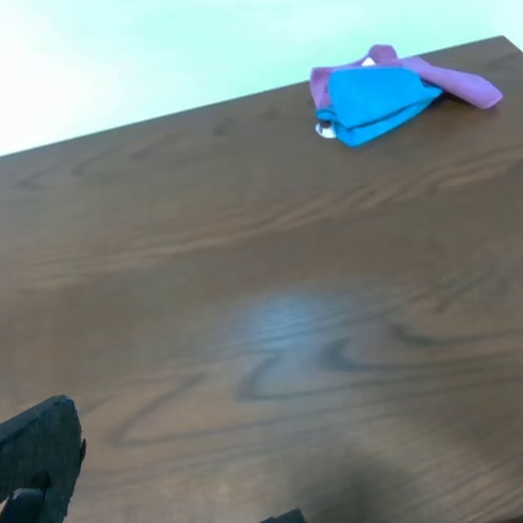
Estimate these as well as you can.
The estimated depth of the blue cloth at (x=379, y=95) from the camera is 69 cm.
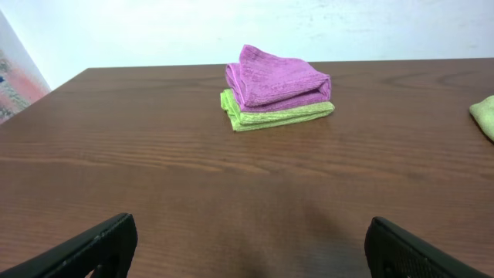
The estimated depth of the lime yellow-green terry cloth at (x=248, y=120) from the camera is 37 cm.
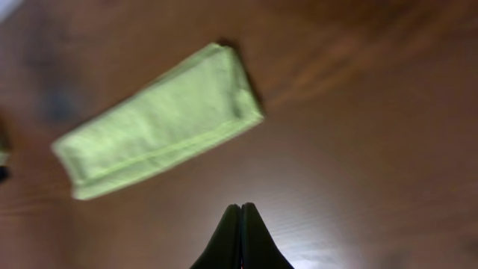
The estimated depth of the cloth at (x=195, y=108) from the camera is 29 cm.
